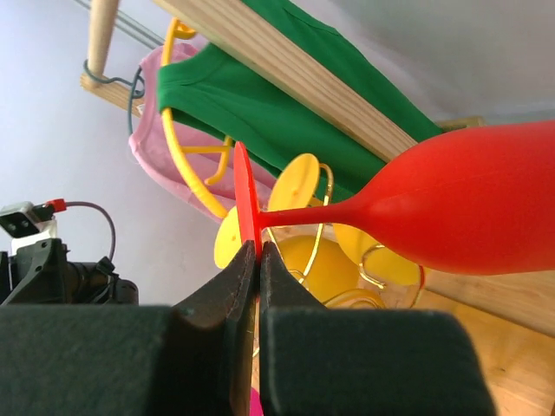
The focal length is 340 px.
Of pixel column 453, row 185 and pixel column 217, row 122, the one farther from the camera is pixel column 217, row 122.
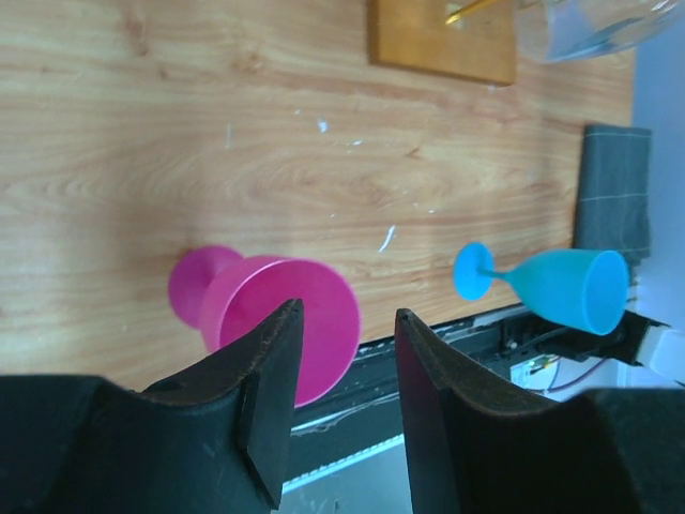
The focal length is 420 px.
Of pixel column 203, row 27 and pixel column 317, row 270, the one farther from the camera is pixel column 203, row 27.
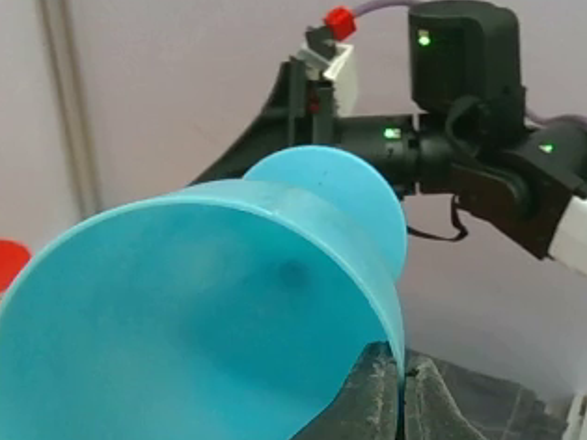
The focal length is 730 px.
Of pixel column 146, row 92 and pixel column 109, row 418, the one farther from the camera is pixel column 146, row 92.
